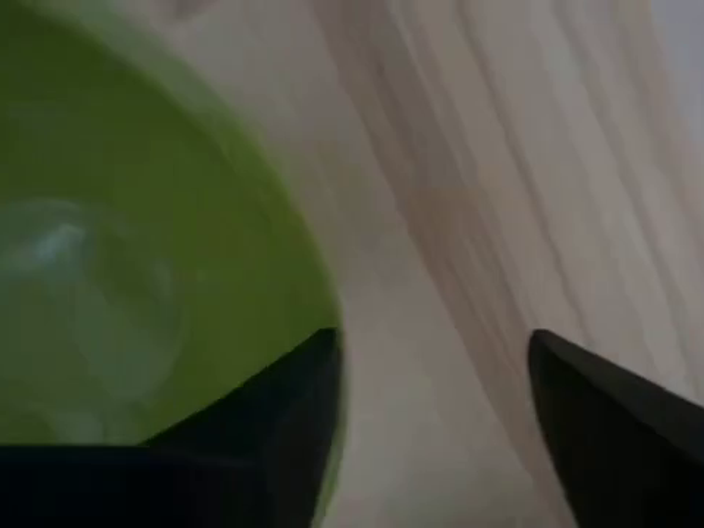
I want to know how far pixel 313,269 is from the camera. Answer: About 184 mm
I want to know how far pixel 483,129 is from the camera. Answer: About 178 mm
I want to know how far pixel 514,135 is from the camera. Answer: About 178 mm
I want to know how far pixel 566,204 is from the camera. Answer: About 184 mm
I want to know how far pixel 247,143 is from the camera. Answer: About 175 mm
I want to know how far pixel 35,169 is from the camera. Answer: About 170 mm
